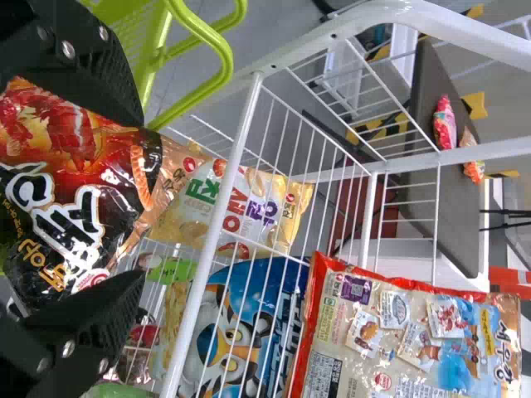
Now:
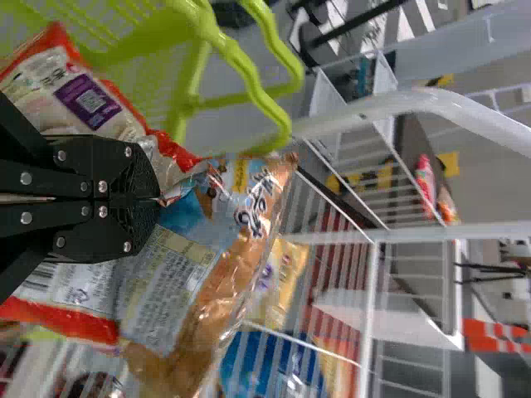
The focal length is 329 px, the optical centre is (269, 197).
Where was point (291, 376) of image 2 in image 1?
[293, 293]
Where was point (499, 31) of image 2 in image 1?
out of view
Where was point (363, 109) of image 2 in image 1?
[333, 28]
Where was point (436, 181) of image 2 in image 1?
[459, 123]
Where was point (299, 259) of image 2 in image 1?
[302, 196]
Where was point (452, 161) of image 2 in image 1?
[479, 102]
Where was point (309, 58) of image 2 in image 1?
[323, 2]
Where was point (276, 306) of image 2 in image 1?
[283, 240]
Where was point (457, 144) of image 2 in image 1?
[484, 83]
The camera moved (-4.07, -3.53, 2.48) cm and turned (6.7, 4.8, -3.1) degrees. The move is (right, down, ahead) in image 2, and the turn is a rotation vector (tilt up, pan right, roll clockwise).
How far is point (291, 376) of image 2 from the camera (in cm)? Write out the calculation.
Same point in image 1: (293, 293)
Lens distortion: small
With the camera's turn undone = (293, 293) rotated by (-6.7, -4.8, 3.1) degrees = (259, 337)
Disparity in y = 337 - 376 = -39 px
Pixels from centre = 337 - 197 = 140 px
Depth = (focal length × move down - pixels from centre × move ahead) / disparity = (329 × (-3.53) - 140 × 2.48) / (-39) = (-1161.37 - 347.2) / (-39) = -1508.57 / (-39) = 38.7 cm
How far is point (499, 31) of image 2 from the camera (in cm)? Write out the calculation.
Same point in image 1: out of view, so can't triangulate
Depth by eye ≈ 180.5 cm
